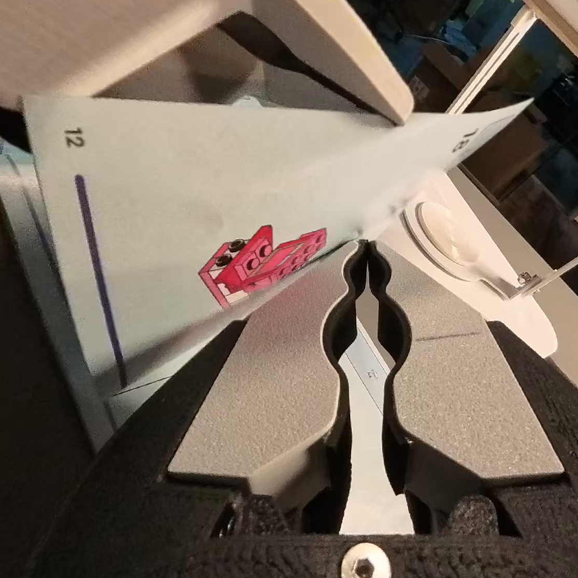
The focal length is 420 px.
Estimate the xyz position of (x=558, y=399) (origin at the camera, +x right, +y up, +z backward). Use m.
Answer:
(0.050, -0.020, -0.069)

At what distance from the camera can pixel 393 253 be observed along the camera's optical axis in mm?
118

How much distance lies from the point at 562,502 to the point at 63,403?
133 millimetres

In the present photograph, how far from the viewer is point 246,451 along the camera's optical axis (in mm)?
71

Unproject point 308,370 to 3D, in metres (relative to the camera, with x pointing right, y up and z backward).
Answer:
(0.005, -0.016, -0.084)

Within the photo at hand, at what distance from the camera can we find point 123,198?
8.2 cm

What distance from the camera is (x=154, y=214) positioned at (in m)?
0.089

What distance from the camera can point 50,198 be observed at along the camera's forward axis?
0.076 meters

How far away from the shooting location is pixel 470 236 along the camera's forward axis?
313 millimetres

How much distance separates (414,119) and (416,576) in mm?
99

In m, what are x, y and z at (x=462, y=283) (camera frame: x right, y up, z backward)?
(0.127, 0.004, -0.283)

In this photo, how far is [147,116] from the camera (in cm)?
7.2

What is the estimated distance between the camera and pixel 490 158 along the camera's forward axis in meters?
2.395

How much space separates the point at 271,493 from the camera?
6.8 centimetres
